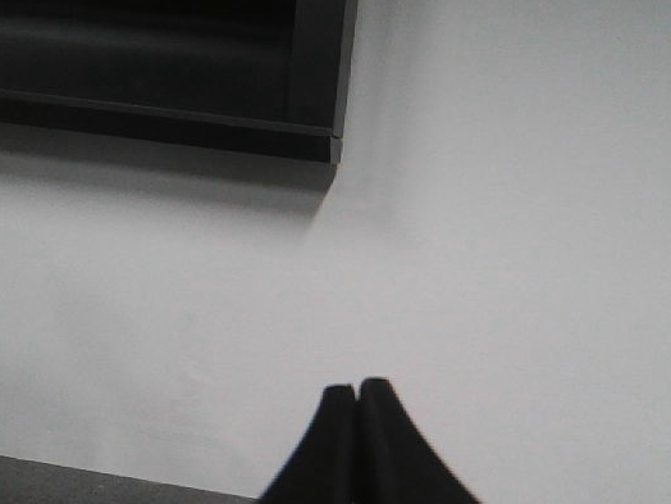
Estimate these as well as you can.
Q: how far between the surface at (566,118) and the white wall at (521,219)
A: 3.6 in.
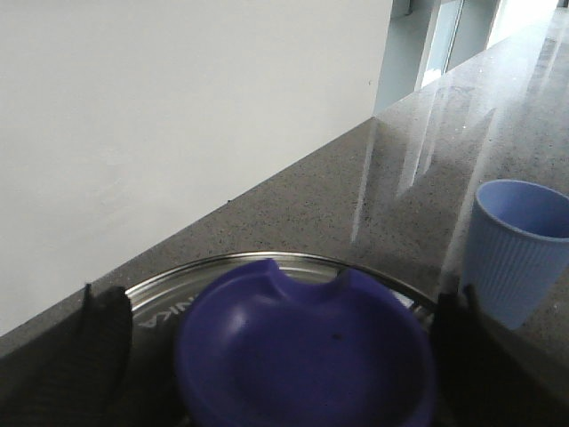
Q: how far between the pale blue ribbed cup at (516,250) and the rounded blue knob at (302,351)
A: 10.4 in.
